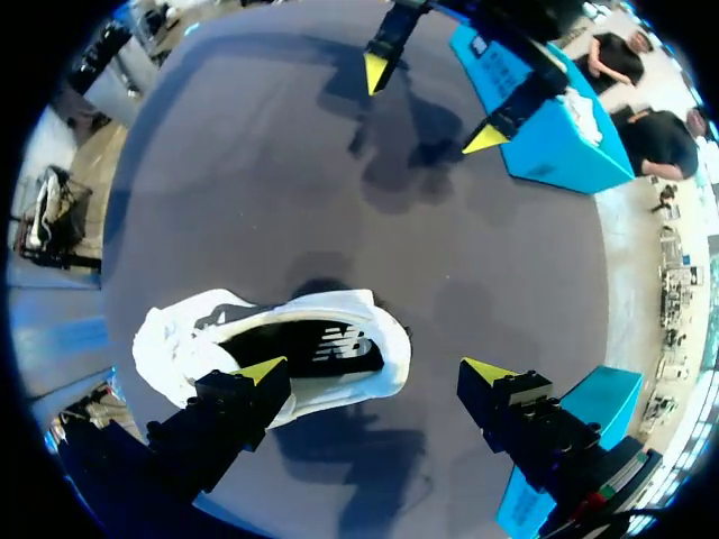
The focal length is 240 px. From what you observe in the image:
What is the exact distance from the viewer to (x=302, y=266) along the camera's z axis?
9.19 inches

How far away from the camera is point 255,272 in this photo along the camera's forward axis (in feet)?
0.732

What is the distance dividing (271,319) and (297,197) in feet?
0.490

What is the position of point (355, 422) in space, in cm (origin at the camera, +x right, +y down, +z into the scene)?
(-2.3, 17.0, 23.6)

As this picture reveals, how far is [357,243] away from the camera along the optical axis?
0.806 ft

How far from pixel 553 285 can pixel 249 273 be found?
426mm

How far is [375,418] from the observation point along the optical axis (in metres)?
0.241

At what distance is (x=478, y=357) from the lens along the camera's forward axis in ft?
0.881

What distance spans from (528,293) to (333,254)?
0.273m

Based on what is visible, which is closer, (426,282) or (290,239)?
(290,239)

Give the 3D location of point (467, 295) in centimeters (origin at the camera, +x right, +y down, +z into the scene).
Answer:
(11.1, 2.4, 26.9)

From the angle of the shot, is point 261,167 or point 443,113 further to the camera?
point 443,113

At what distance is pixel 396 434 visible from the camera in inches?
9.64

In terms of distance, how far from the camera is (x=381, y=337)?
13.7cm

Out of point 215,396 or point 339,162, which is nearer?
point 215,396

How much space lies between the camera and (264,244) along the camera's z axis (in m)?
0.226

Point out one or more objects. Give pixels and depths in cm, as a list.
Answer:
- insole (320,341): 19.6 cm

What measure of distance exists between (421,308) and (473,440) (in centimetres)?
22.9
